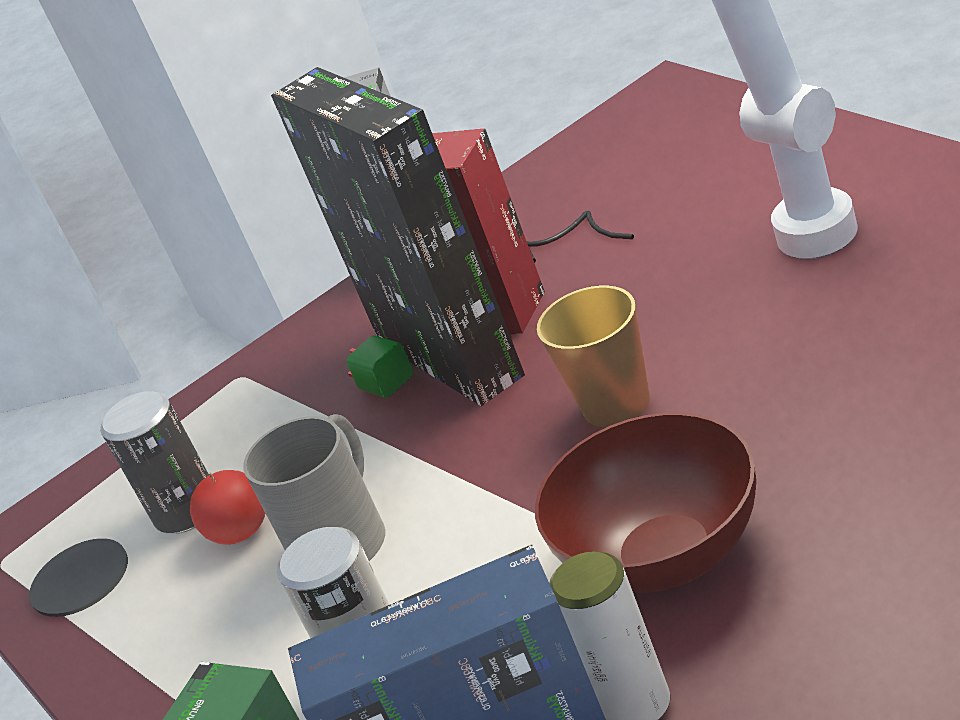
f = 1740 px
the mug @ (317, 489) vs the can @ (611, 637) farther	mug
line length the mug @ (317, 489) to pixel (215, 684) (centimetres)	27
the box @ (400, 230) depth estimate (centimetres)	151
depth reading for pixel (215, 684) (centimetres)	118
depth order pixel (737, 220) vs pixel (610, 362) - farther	pixel (737, 220)
